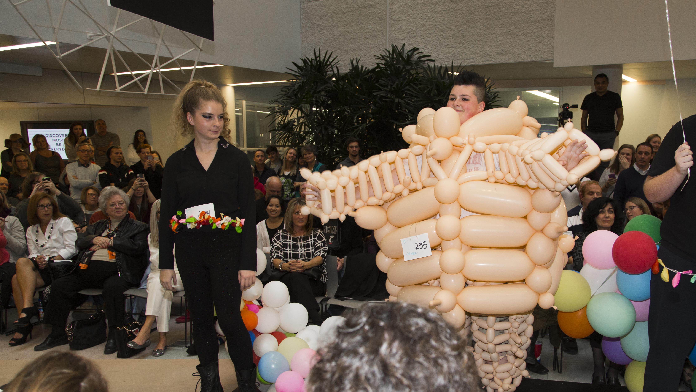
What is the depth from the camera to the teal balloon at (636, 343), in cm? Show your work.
Opposite edges: (636, 321), (636, 360)
Actual span parallel to the image plane ≈ 19.7 cm
Span in the image = 360 - 321 = 39 px
Focal length ≈ 540 px
Distance = focal length · actual span / span in the image = 540 · 19.7 / 39 = 272.8 cm
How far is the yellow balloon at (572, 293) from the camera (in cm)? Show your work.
Opposite edges: (571, 270), (571, 312)
Actual span parallel to the image plane ≈ 21.9 cm
Span in the image = 312 - 270 = 42 px
Distance = focal length · actual span / span in the image = 540 · 21.9 / 42 = 281.6 cm
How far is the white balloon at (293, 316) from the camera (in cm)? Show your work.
Opposite edges: (293, 302), (293, 333)
Actual span parallel to the image plane ≈ 18.6 cm
Span in the image = 333 - 302 = 31 px
Distance = focal length · actual span / span in the image = 540 · 18.6 / 31 = 324.0 cm
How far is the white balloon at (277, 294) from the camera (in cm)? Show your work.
Opposite edges: (261, 297), (289, 297)
Actual span parallel to the image plane ≈ 17.2 cm
Span in the image = 289 - 261 = 28 px
Distance = focal length · actual span / span in the image = 540 · 17.2 / 28 = 331.7 cm
